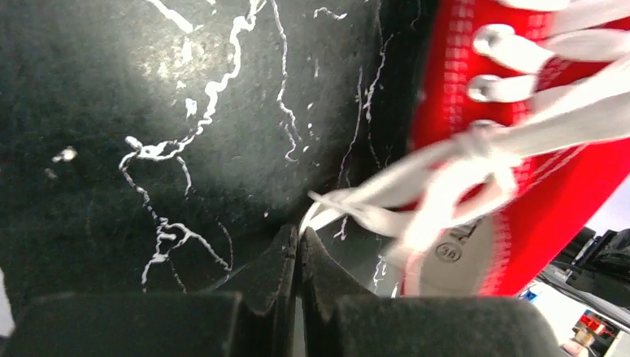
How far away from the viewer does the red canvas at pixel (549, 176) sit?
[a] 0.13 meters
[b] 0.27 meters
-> [a]
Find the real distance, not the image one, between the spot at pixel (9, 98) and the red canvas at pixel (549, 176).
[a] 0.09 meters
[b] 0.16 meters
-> [b]
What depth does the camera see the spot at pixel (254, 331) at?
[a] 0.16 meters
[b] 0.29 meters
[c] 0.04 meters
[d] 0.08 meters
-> [c]
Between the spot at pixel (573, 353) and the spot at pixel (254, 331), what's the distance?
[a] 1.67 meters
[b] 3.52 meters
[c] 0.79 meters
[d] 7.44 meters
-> [b]
